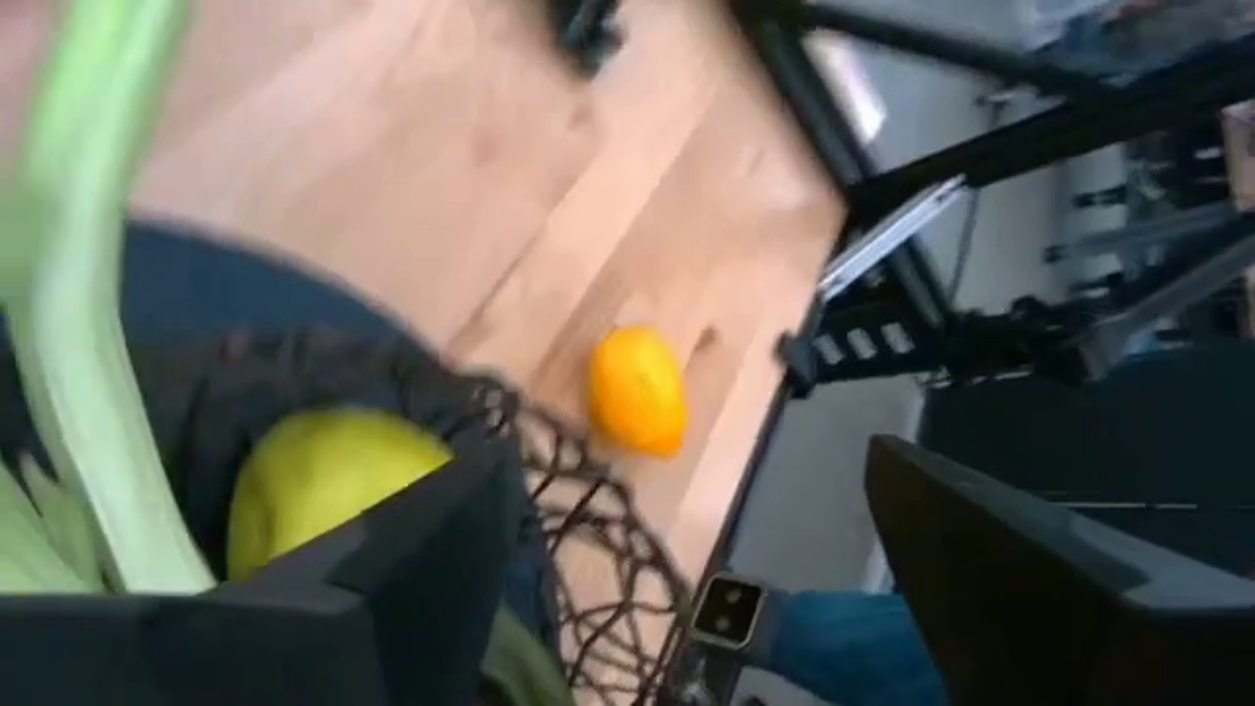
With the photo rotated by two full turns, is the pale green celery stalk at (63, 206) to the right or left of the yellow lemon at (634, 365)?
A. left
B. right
A.
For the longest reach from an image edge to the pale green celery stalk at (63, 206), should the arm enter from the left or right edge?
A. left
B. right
B.
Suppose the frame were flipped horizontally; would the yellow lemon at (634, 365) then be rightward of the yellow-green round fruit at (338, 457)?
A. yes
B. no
B.
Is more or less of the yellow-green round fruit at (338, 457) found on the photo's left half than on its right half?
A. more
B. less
A.
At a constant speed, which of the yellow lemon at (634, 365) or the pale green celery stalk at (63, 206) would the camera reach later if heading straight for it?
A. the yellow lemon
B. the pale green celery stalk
A.
